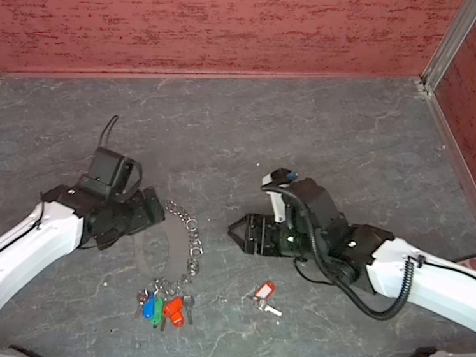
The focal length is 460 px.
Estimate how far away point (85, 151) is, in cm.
108.3
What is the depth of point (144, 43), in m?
1.185
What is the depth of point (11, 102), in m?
1.179
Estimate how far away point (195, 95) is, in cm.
120.7
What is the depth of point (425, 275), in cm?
52.4
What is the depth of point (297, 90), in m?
1.216
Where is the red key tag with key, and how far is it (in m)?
(266, 291), 0.873 m
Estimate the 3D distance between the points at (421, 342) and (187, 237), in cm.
46.0
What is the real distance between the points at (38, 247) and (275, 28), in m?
0.822
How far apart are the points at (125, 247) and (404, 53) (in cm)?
86.5
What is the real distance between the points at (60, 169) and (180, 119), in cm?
31.1
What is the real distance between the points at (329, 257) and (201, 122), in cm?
56.2
